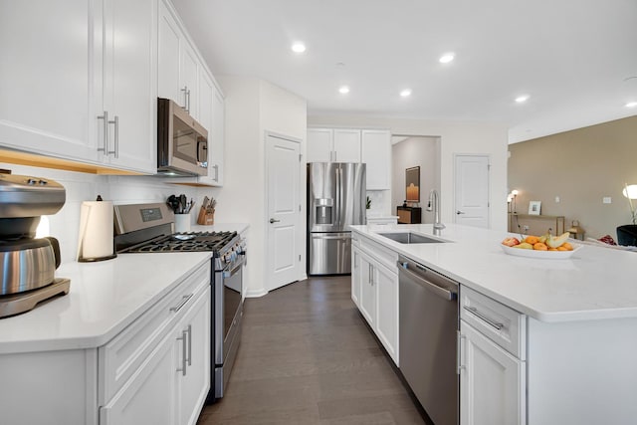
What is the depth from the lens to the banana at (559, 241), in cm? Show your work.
Edge pixels: (546, 242), (569, 238)
Real size across the view ≈ 12.1 cm
Apparent size = sqrt((569 - 546)^2 + (242 - 238)^2) = 23 px
Focal length ≈ 290 px
Depth = focal length * real size / apparent size = 290 * 12.1 / 23 = 152.6 cm
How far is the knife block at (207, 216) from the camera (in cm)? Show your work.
Edge pixels: (202, 206), (202, 225)
Real size across the view ≈ 21.1 cm
Apparent size = 225 - 206 = 19 px
Depth = focal length * real size / apparent size = 290 * 21.1 / 19 = 322.1 cm
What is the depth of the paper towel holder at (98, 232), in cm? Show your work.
Edge pixels: (98, 194), (100, 260)
Real size across the view ≈ 31.8 cm
Apparent size = sqrt((100 - 98)^2 + (260 - 194)^2) = 66 px
Depth = focal length * real size / apparent size = 290 * 31.8 / 66 = 139.7 cm
